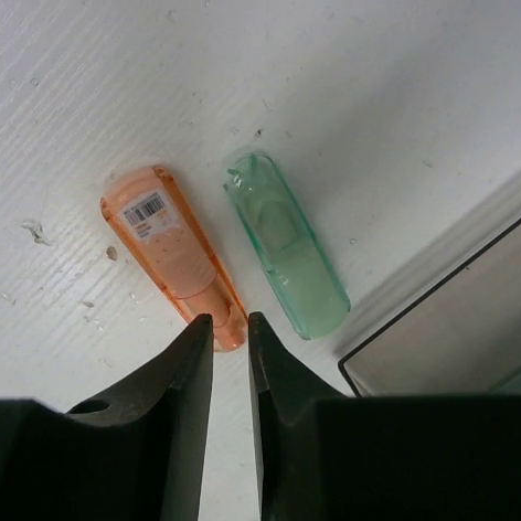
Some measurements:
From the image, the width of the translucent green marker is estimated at 0.024 meters.
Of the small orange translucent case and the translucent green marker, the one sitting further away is the translucent green marker.
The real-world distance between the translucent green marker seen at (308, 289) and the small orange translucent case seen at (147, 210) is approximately 0.081 meters.
